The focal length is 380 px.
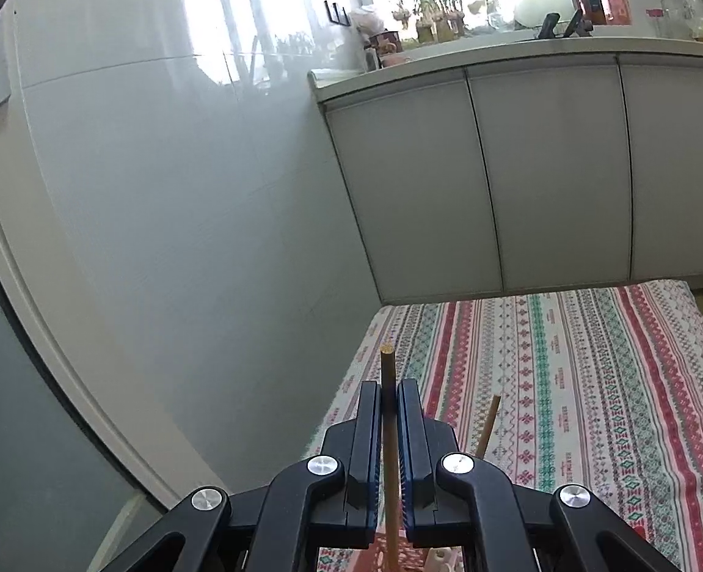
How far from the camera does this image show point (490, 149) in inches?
34.77

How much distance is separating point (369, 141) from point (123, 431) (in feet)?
3.004

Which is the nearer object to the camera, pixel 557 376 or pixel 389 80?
pixel 557 376

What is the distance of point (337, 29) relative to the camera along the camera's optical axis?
1.101 meters

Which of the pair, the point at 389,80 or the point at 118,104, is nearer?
the point at 118,104

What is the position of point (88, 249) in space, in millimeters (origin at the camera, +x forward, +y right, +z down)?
(400, -342, -49)

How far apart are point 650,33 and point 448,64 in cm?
98.5

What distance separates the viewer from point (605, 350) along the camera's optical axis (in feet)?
1.462

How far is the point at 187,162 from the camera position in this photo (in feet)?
1.845

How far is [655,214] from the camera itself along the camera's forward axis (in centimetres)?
77.9

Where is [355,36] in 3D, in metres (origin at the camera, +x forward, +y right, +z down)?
(1.237, -0.011, -0.971)

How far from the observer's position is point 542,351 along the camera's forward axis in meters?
0.496

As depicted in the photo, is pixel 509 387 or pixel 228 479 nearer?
pixel 509 387

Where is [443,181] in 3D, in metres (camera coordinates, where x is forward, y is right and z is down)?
(0.976, 0.245, -0.285)

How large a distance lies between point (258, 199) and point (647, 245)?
3.395 ft

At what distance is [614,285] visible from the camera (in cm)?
92.8

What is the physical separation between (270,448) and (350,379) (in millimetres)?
258

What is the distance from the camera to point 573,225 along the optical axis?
89.6cm

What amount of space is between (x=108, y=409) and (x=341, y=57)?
4.004 ft

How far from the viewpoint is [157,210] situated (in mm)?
509

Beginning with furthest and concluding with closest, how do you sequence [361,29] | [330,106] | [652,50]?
[361,29], [330,106], [652,50]

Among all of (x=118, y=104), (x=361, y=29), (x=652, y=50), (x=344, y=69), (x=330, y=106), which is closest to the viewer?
(x=118, y=104)

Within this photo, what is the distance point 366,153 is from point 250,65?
1.387 ft
